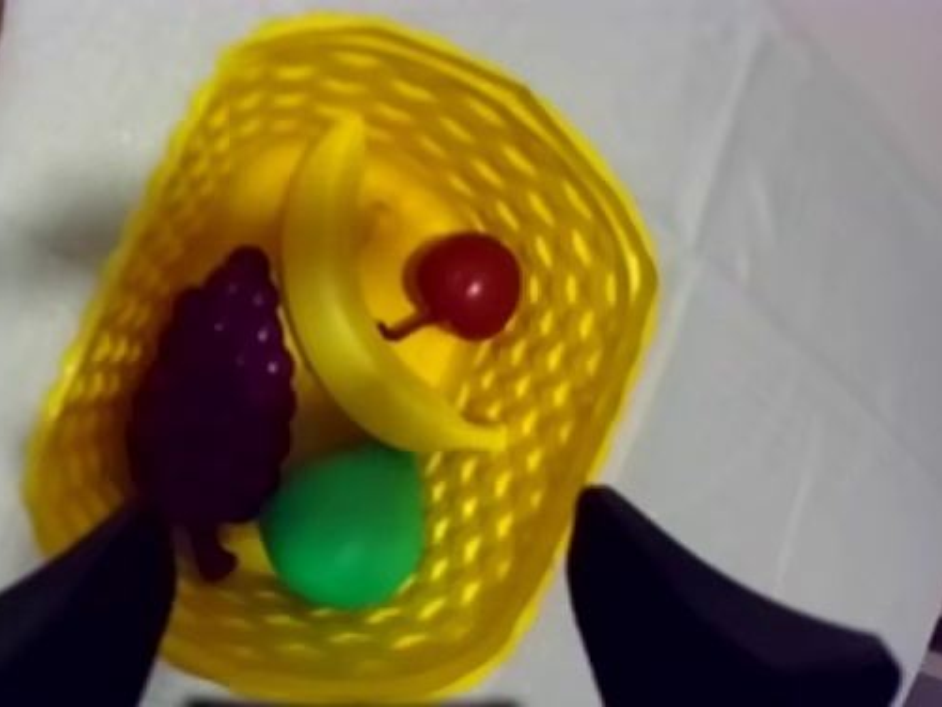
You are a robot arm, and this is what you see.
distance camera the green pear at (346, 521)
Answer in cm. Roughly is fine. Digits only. 26
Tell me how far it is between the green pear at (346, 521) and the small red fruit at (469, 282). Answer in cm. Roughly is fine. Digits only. 11
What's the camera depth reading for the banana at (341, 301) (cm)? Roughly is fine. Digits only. 29
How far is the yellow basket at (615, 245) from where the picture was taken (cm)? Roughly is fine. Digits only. 26
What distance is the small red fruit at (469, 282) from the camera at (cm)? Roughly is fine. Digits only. 30
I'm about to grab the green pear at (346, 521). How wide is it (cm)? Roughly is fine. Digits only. 6
